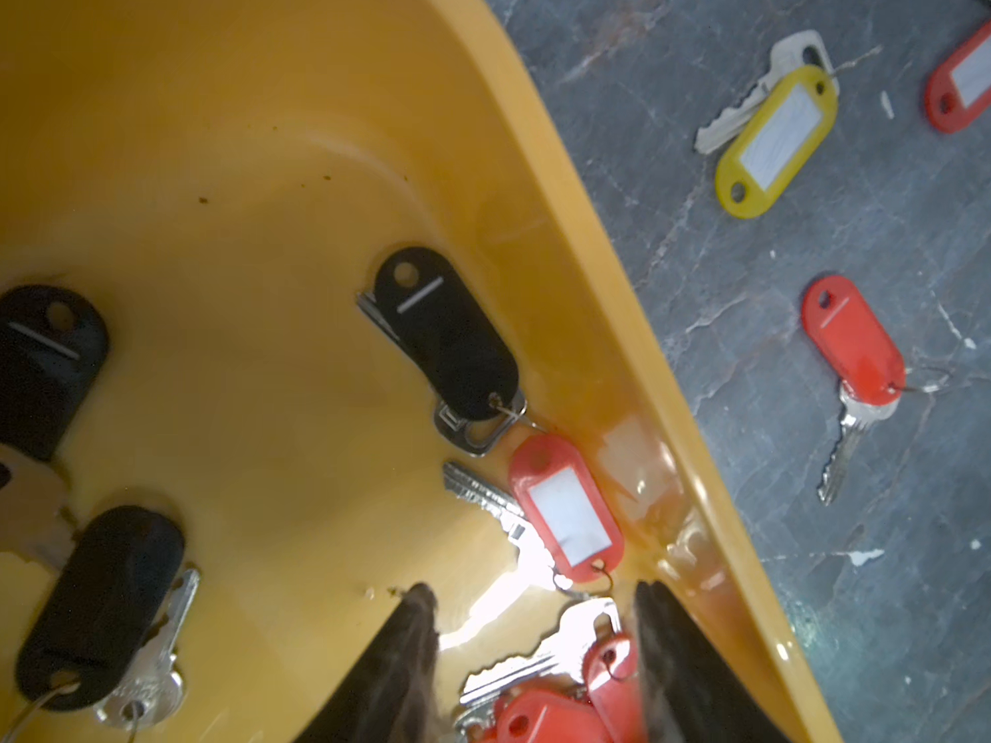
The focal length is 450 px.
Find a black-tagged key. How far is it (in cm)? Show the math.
Location: (94, 623)
Edges: (48, 709), (153, 511)
Size in the image = sqrt((153 - 48)^2 + (709 - 511)^2) = 224 px
Actual size: about 5.1 cm
Distance from the camera = focal length * actual size / size in the image = 450 * 5.1 / 224 = 10.2 cm
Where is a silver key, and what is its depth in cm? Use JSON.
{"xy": [861, 415], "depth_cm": 16.0}
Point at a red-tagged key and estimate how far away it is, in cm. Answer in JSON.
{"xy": [985, 66], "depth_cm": 15.4}
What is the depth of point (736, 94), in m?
0.14
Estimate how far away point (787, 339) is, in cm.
15.1
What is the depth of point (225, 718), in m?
0.12
